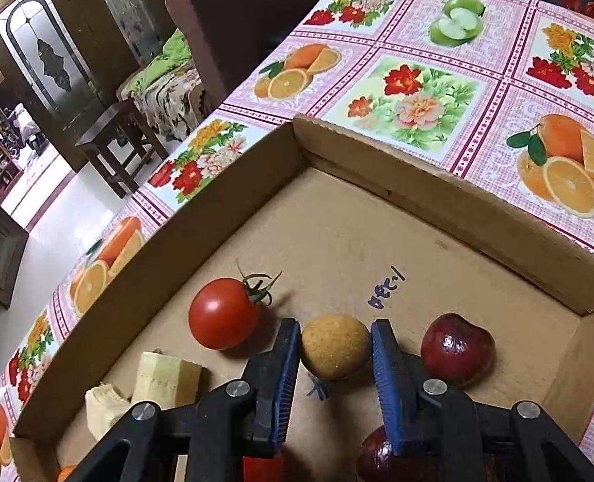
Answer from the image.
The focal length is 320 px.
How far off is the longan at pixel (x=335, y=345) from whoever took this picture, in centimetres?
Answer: 11.1 cm
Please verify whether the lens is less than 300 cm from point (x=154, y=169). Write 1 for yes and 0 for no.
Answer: 1
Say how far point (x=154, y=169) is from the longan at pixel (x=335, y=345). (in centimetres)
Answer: 192.5 cm
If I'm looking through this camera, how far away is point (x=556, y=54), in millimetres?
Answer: 168 mm
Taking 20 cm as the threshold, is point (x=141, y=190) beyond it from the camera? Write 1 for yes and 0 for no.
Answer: 1
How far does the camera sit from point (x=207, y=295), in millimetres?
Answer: 138 mm
